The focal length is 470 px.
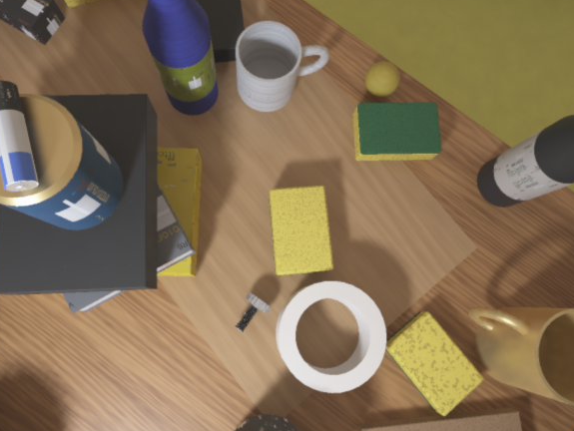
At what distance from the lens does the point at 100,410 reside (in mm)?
492

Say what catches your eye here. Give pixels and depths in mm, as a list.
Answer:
- battery (10, 136): 275 mm
- bolt (252, 310): 506 mm
- can (59, 163): 292 mm
- mug (556, 350): 524 mm

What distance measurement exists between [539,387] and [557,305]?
5.98 inches

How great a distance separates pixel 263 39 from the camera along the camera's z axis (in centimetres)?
53.0

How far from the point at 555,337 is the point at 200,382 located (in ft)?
1.274

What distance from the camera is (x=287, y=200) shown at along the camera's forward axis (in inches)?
20.19

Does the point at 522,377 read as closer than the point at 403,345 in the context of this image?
Yes

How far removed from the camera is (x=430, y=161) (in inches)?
22.50

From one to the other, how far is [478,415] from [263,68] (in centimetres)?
45.6

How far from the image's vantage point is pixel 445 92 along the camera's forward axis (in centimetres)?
147.9

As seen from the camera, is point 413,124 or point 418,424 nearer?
point 418,424

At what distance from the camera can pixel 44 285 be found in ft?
1.258

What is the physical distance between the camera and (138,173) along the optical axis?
0.406m

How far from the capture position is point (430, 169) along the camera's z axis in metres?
0.570

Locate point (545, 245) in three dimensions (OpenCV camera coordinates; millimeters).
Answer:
(303, 36, 564)

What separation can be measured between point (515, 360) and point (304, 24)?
44.4cm

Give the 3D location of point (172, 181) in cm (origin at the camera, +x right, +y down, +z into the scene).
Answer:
(-12.0, -3.6, 49.2)
